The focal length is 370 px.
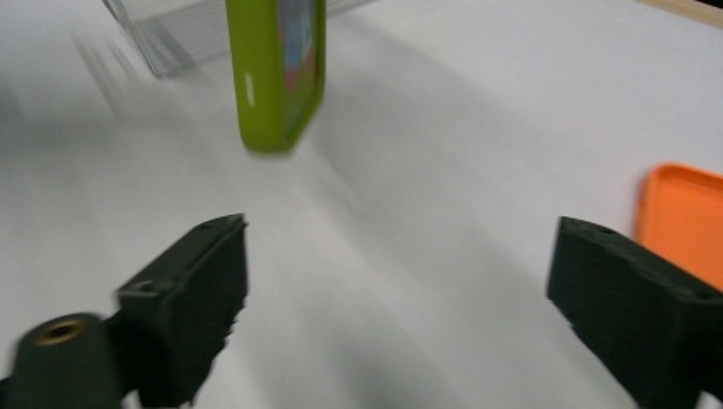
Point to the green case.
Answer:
(277, 70)

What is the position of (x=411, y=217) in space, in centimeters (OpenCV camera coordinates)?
(2.5, 0.6, 18.4)

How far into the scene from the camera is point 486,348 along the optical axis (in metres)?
0.146

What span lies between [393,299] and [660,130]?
0.632 feet

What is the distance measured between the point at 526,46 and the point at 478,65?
47mm

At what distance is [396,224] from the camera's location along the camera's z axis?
0.182 metres

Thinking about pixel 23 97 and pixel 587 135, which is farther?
pixel 23 97

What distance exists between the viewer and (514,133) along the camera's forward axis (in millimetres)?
218

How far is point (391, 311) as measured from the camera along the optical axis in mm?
156

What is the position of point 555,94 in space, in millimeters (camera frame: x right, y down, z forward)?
(126, -72, 240)

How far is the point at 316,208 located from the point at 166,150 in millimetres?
102

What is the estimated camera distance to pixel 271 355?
147 millimetres

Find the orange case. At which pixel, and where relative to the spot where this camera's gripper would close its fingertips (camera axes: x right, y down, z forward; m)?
(682,224), offset (0.145, 0.003, 0.064)

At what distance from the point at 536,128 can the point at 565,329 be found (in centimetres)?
12.2

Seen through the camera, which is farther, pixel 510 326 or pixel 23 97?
pixel 23 97

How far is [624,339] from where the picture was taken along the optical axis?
0.071 meters

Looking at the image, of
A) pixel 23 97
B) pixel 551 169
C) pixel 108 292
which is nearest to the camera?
pixel 108 292

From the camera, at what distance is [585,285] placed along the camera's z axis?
0.266 ft

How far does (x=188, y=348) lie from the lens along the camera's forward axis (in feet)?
0.206
